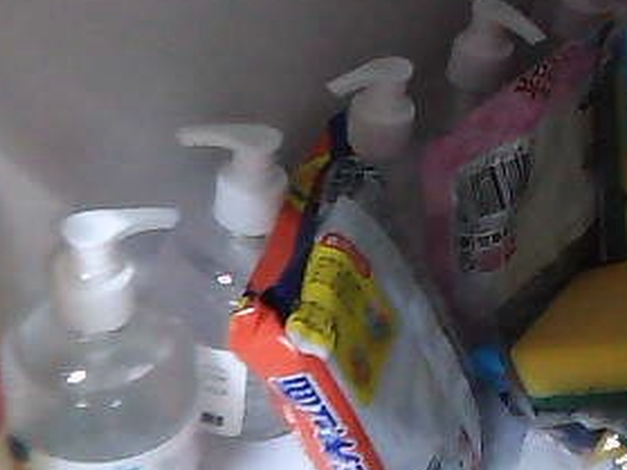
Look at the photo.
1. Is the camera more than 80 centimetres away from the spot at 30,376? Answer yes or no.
no
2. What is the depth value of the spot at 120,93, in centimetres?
39.8 centimetres
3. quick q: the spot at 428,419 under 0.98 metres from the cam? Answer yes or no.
yes
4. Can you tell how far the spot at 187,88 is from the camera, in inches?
16.8 inches
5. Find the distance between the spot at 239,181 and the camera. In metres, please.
0.426 metres
